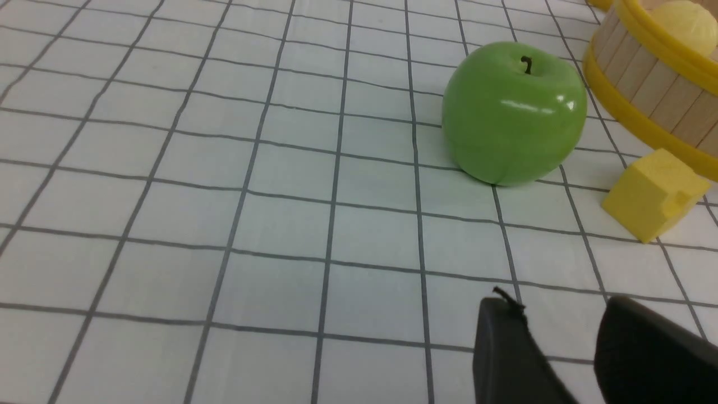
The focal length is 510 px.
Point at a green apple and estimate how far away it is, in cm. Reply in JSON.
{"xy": [514, 94], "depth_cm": 26.2}
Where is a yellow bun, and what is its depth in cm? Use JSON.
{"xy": [699, 27], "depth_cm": 37.5}
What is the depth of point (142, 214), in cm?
25.3
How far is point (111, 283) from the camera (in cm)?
22.6
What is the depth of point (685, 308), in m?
0.271
